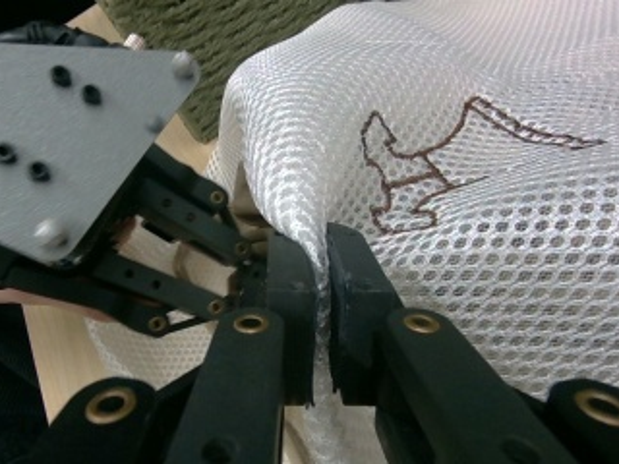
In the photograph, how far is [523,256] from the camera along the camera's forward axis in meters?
0.105

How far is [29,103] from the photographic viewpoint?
0.281 ft

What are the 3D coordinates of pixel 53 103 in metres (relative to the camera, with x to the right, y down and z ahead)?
(-0.057, -0.029, 0.088)

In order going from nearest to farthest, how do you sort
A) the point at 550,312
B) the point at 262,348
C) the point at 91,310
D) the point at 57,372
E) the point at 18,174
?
the point at 262,348 → the point at 18,174 → the point at 550,312 → the point at 91,310 → the point at 57,372

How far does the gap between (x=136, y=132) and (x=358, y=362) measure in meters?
0.074

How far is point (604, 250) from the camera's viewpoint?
123mm

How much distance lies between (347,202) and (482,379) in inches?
3.15

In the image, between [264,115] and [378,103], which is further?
[378,103]

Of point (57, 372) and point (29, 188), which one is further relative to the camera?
point (57, 372)

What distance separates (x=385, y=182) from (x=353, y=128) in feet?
0.076

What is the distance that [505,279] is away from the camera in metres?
0.109

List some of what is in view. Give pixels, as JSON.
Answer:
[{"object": "white mesh bag", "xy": [492, 194]}]

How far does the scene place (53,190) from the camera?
0.291ft

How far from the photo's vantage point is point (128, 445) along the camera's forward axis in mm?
49

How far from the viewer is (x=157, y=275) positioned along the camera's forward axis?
15.2cm

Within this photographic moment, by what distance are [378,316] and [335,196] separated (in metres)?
0.053

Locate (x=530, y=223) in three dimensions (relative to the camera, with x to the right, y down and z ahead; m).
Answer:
(0.056, -0.002, 0.113)

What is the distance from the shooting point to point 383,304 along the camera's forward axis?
78mm
